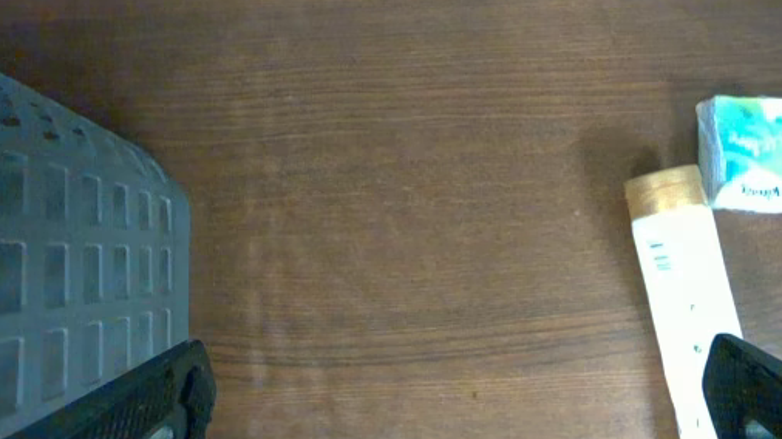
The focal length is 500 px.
[request] How far ahead, along the approach direction, is the grey perforated basket at (x=78, y=209) from the gripper fingers?
[reply] Looks like 124 mm.
[request] Would you need to slide right to line up with the grey perforated basket at (x=78, y=209)? Write 1 for yes and 0 for no.
[reply] 0
